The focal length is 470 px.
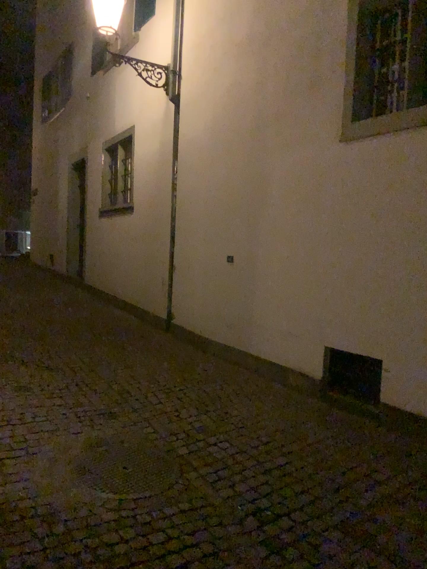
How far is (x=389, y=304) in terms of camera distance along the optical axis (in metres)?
3.80

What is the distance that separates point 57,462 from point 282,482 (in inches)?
57.9

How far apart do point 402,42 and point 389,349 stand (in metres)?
2.45

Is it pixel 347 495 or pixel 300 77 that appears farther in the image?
pixel 300 77

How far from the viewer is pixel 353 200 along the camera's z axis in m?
4.10

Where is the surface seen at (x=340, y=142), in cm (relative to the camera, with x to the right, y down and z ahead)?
(114, -122, 423)

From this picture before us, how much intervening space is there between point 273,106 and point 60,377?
3498mm

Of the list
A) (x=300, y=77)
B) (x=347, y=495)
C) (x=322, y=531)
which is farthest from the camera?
(x=300, y=77)

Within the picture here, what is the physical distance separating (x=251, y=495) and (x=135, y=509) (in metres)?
0.70

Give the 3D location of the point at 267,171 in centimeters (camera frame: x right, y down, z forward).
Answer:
(57, -113, 498)

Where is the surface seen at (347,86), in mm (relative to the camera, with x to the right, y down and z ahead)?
(1207, -1723, 4250)

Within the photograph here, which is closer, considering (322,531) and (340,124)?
(322,531)

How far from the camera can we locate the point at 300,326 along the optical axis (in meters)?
4.63

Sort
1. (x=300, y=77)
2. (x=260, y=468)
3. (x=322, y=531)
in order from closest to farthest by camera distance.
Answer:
1. (x=322, y=531)
2. (x=260, y=468)
3. (x=300, y=77)

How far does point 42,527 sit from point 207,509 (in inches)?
35.2

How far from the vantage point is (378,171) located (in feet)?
12.8

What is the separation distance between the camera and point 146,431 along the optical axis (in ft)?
12.2

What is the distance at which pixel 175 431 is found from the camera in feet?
12.2

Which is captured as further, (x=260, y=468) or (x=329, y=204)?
(x=329, y=204)

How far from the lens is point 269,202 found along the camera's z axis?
4.97 m

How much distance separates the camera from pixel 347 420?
3.87 metres

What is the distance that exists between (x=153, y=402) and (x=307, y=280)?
184 centimetres

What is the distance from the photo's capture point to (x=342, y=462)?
323 centimetres
